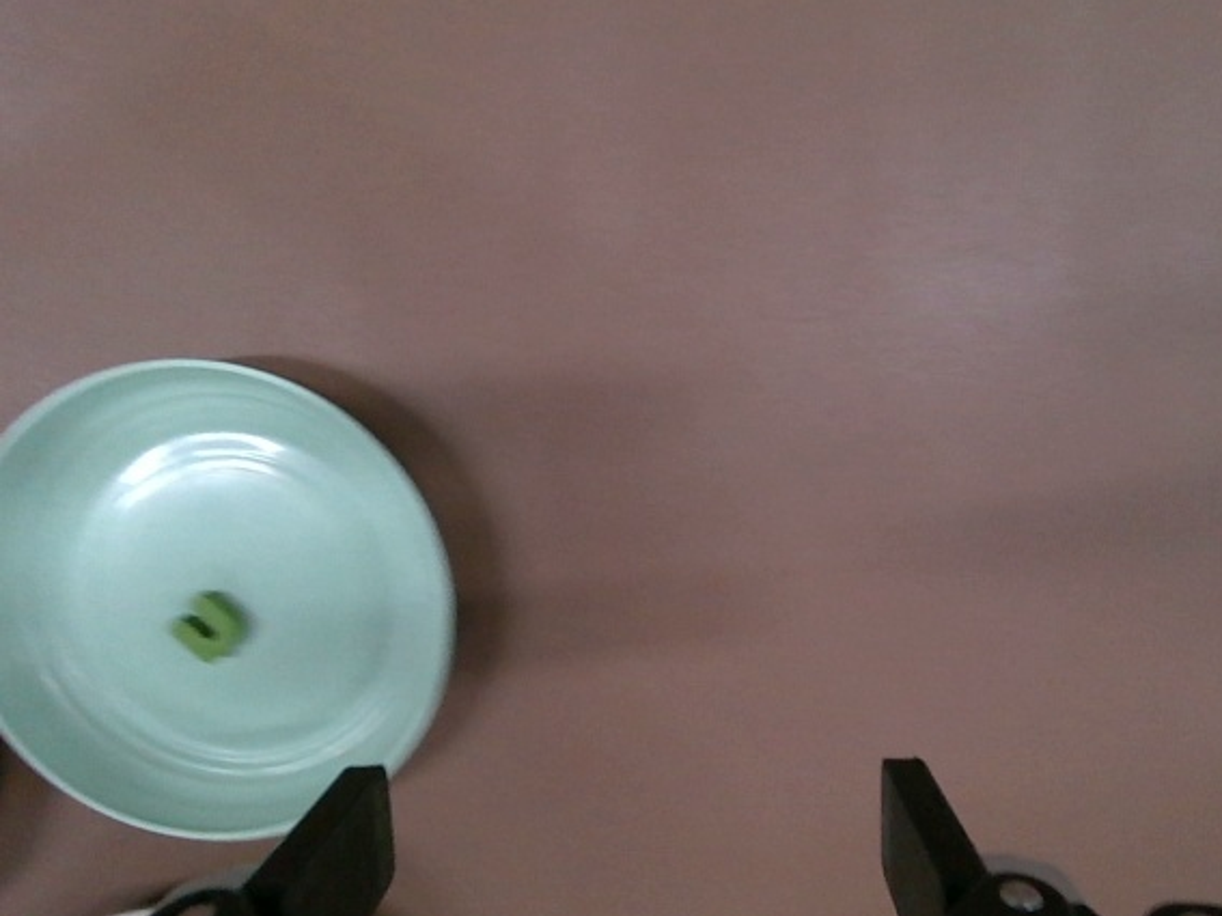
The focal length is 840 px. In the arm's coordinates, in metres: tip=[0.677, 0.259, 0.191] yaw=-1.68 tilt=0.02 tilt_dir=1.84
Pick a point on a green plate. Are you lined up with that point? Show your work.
Green plate: at (164, 481)
Going straight down, the gripper lands at: (673, 552)
Error right in the image ≈ -0.212 m
Error up in the image ≈ 0.034 m
Image right, in the arm's axes = (cos(yaw), sin(yaw)) = (cos(-1.68), sin(-1.68)) = (-0.109, -0.994)
Image up, in the arm's axes = (-sin(yaw), cos(yaw)) = (0.994, -0.109)
Move = error right · image right + error up · image up = -0.212 · (-0.109, -0.994) + 0.034 · (0.994, -0.109) = (0.057, 0.207) m
New position = tip + move = (0.677, 0.259) + (0.057, 0.207) = (0.734, 0.466) m
Length of the move = √(0.057² + 0.207²) = 0.215 m
Lined up (within 0.02 m)? 0.215 ≥ 0.02, so no
